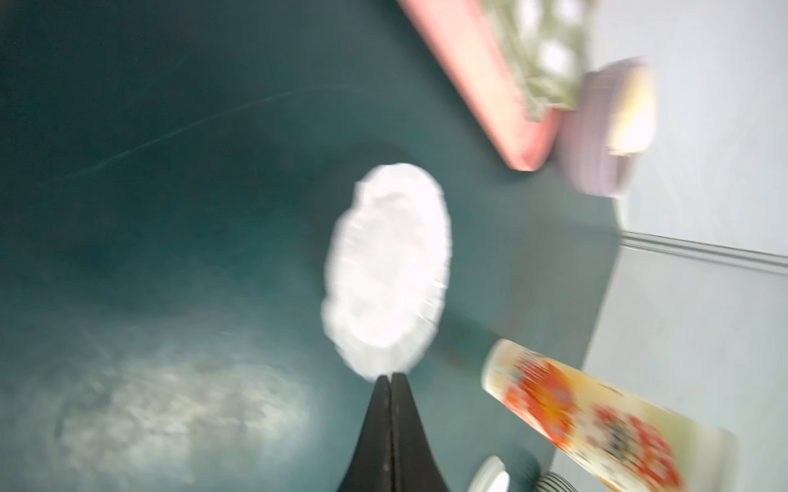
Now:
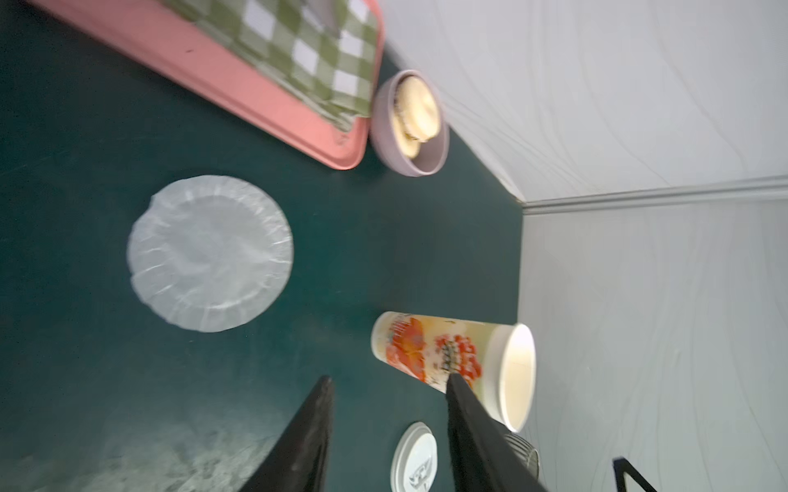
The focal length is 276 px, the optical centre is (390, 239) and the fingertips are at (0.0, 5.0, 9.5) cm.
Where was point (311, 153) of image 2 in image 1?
[497, 142]
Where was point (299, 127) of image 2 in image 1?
[496, 106]
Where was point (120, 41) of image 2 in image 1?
out of view
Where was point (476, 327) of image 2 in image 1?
[658, 413]
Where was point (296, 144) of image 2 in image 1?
[488, 128]
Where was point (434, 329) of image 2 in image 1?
[590, 393]
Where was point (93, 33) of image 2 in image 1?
out of view
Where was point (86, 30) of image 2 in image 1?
out of view
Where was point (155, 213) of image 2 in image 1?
[353, 209]
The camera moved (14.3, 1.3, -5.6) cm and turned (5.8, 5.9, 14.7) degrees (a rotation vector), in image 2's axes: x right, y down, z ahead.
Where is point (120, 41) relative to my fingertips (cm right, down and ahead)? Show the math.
In image 1: out of view, so can't triangulate
Depth: about 18.3 cm
Right of the camera: about -18.0 cm
Down from the camera: about -12.4 cm
From the fingertips = (right, down, depth) - fingertips = (-18.0, -12.4, 18.3) - (0.0, 5.0, 9.5) = (-18.0, -17.4, 8.8) cm
Would closing now pinch that exact spot? no
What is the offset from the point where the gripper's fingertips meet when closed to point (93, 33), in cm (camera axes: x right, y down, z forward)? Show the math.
In image 1: out of view, so can't triangulate
Depth: about 17.4 cm
Right of the camera: about -18.8 cm
Down from the camera: about -12.2 cm
From the fingertips = (right, down, depth) - fingertips = (-18.8, -12.2, 17.4) - (0.0, 5.0, 9.5) = (-18.8, -17.2, 7.9) cm
Would closing now pinch that exact spot? no
